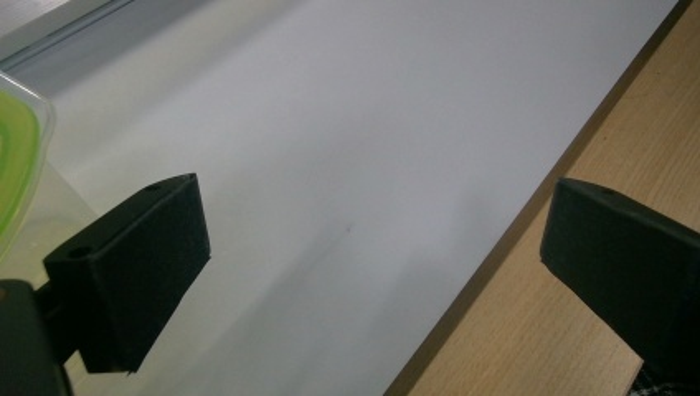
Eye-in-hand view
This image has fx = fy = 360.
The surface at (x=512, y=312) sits 13.5 cm from the camera.
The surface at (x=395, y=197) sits 14.2 cm from the camera.
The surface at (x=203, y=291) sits 12.7 cm from the camera.
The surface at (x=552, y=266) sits 9.1 cm from the camera.
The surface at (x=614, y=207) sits 7.3 cm from the camera.
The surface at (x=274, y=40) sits 19.4 cm from the camera.
